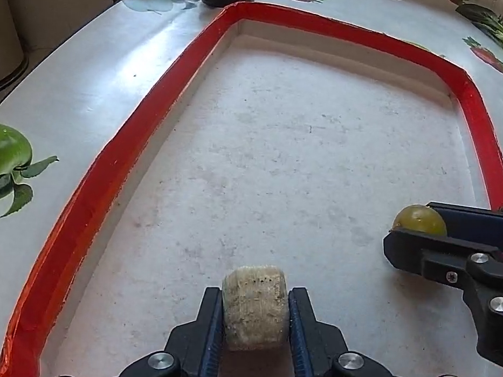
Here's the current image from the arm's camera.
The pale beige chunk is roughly 2.2 cm across.
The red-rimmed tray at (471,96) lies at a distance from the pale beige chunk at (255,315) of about 23.4 cm.
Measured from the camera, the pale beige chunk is 10.4 cm away.
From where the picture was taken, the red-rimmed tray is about 20.8 cm away.
